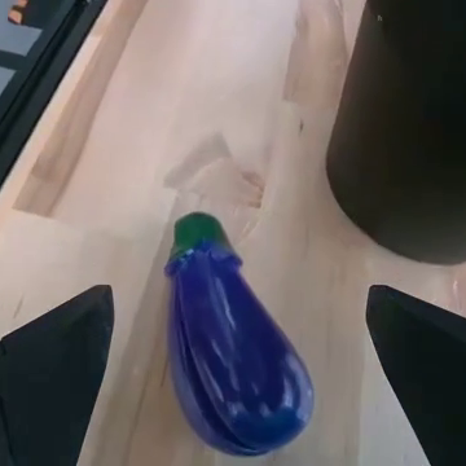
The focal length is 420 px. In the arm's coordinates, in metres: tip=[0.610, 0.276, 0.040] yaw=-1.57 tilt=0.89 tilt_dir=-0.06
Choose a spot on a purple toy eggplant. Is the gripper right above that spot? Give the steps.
Purple toy eggplant: at (231, 352)
Going straight down, the gripper lands at: (247, 314)
Gap right in the image ≈ -0.005 m
Gap up in the image ≈ -0.011 m
Image right, in the arm's axes = (cos(yaw), sin(yaw)) = (cos(-1.57), sin(-1.57)) = (0.001, -1.000)
Image up, in the arm's axes = (-sin(yaw), cos(yaw)) = (1.000, 0.001)
Move = gap right · image right + gap up · image up = -0.005 · (0.001, -1.000) + (-0.011) · (1.000, 0.001) = (-0.011, 0.005) m
New position = tip + move = (0.610, 0.276) + (-0.011, 0.005) = (0.599, 0.281) m
Distance to move = √((-0.011)² + 0.005²) = 0.012 m
Lined up (within 0.02 m)? 0.012 < 0.02, so yes
